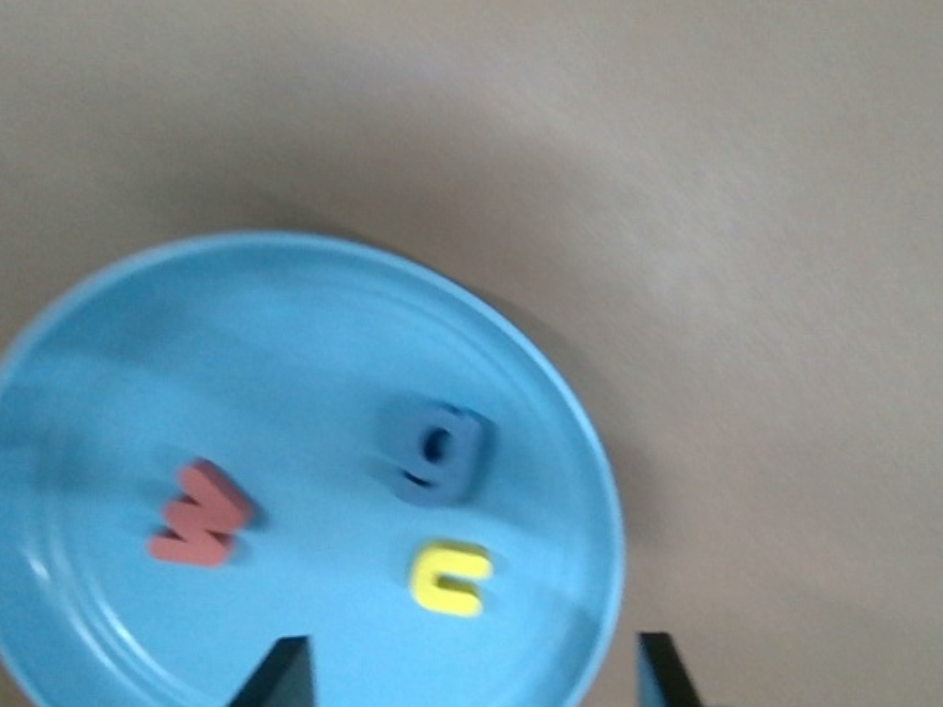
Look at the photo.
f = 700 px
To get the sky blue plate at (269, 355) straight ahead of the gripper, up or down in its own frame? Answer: Go up.
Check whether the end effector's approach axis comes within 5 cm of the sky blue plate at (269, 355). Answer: No.
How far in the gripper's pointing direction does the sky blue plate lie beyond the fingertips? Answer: Something like 5.2 cm.
